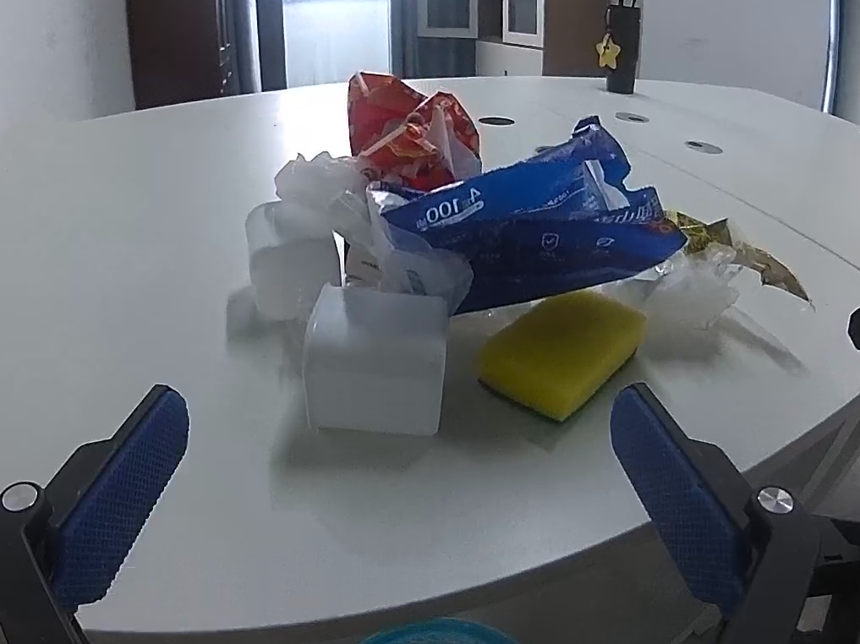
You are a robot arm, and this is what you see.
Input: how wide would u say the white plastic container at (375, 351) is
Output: about 5.8 cm
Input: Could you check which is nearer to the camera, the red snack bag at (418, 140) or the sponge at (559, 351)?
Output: the sponge
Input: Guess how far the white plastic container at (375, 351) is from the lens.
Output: about 21.1 cm
